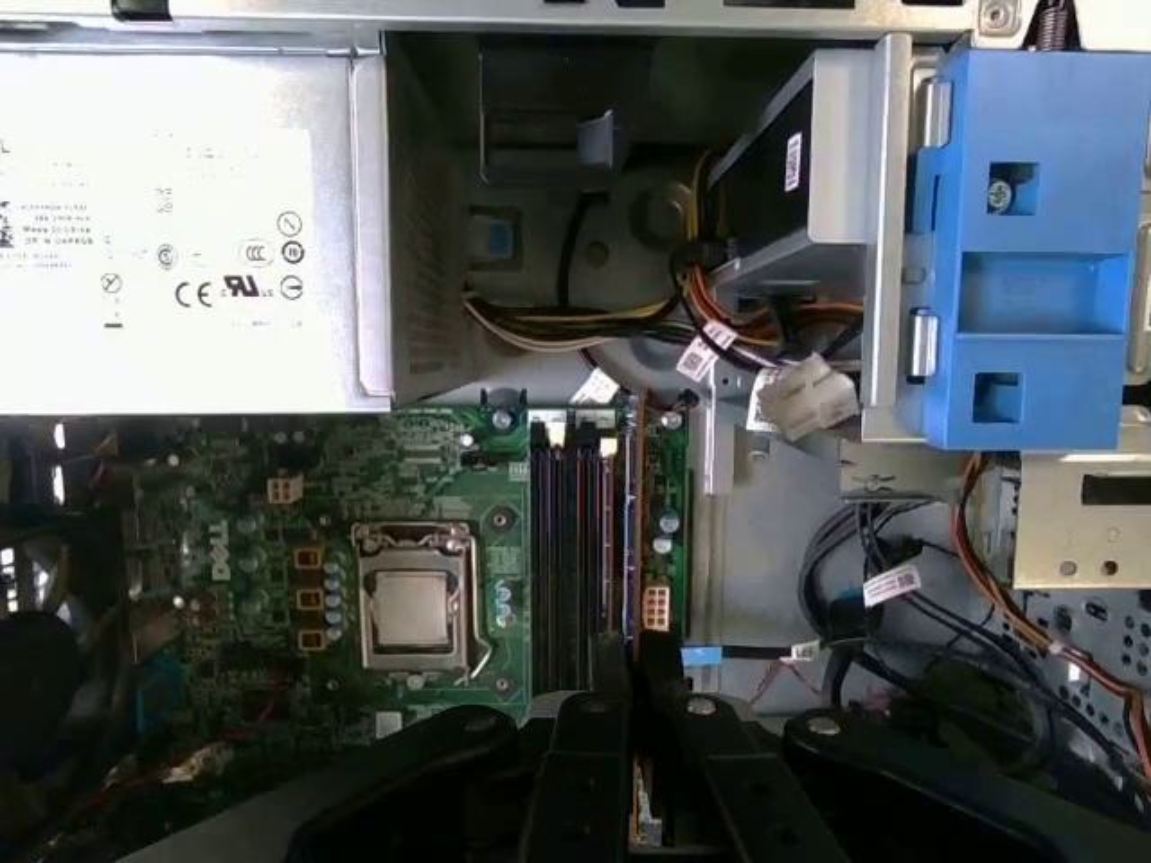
Left/right direction to push the blue drive bracket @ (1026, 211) to the processor socket: left.
the processor socket is the destination; in depth from the camera, the blue drive bracket goes farther
The vertical direction in the picture that takes the blue drive bracket to the processor socket is down.
